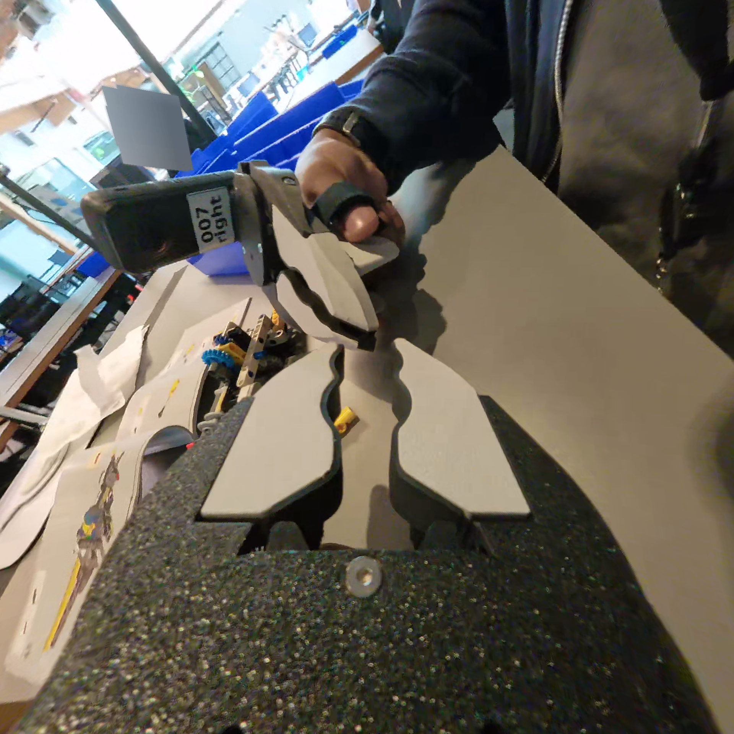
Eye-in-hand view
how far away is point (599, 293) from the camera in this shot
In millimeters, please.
Around 163mm.
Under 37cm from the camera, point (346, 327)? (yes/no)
Yes
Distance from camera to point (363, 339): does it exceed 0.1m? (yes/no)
Yes
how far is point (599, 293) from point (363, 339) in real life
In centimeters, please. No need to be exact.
Straight line: 13cm.
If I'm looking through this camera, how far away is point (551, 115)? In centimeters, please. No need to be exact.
That's 21cm.
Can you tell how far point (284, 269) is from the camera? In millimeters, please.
Close to 212mm.
